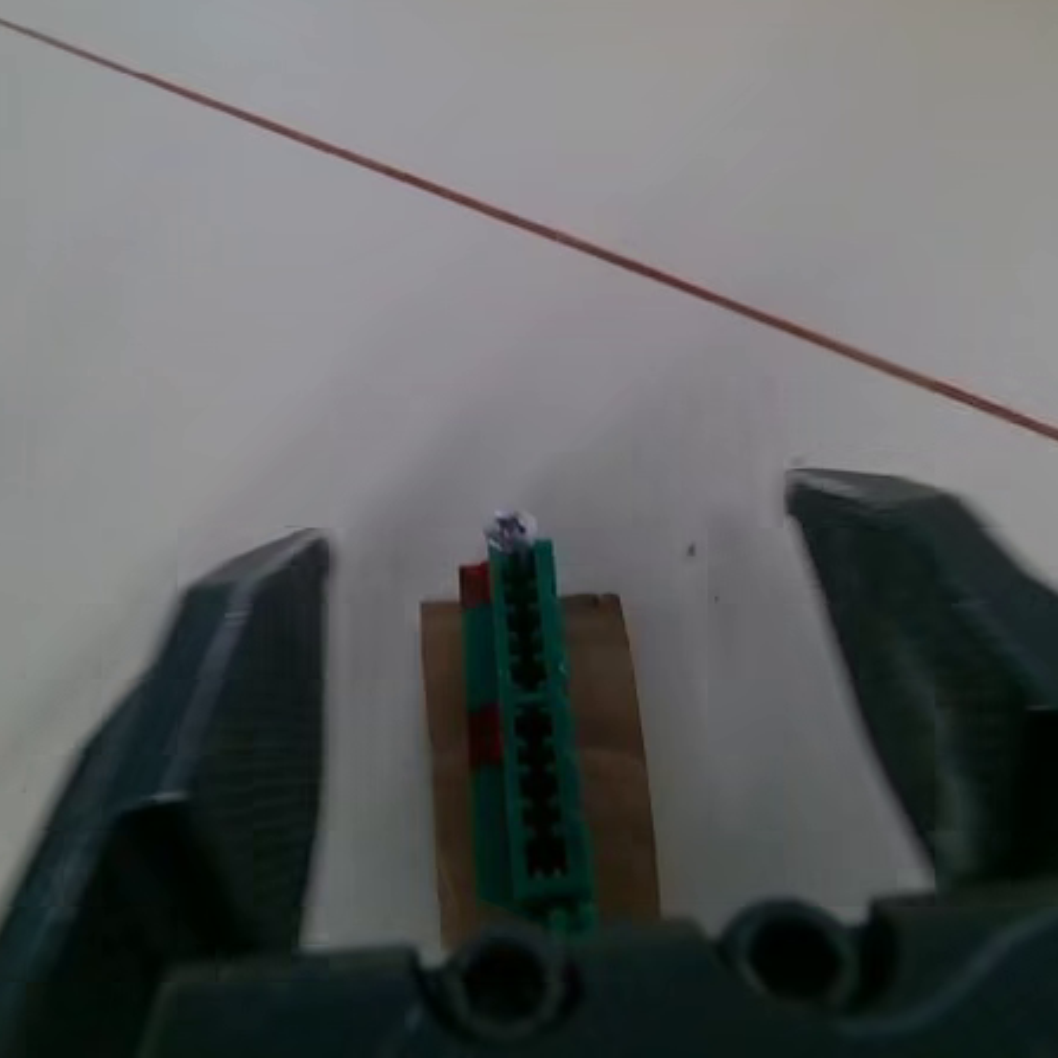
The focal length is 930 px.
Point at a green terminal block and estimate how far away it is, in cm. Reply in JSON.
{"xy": [536, 879], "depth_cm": 9.6}
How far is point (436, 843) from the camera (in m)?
0.10
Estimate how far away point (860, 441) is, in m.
0.14
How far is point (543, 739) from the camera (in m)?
0.10
